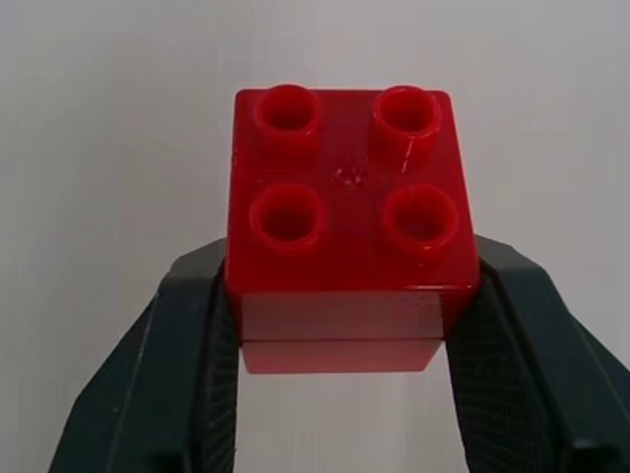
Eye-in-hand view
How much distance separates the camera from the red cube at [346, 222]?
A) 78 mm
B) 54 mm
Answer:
A)
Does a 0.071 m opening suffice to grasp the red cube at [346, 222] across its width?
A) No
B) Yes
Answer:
B)
